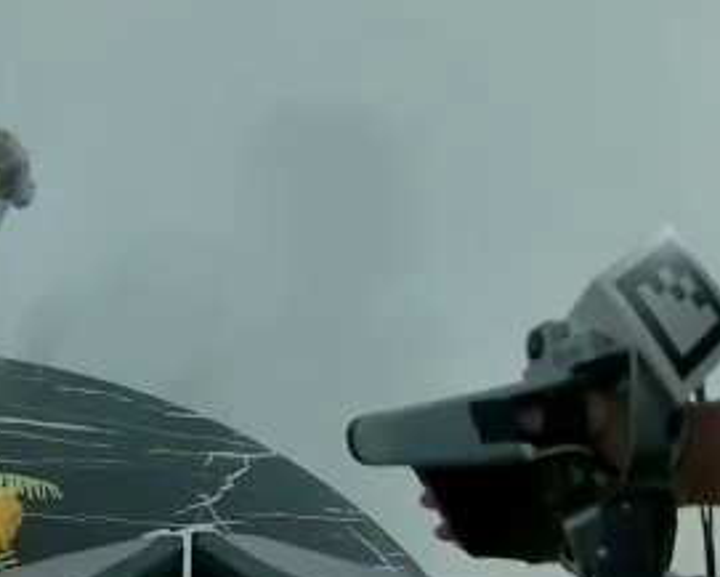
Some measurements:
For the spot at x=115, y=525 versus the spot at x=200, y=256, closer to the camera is the spot at x=115, y=525.
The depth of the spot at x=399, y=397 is 649 mm.
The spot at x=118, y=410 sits 478 mm from the camera.
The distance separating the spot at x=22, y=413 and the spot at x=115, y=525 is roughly 224 mm.
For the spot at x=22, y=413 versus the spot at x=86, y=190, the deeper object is the spot at x=86, y=190.
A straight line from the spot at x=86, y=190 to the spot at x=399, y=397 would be 676 mm long.
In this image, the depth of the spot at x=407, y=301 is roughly 666 mm.
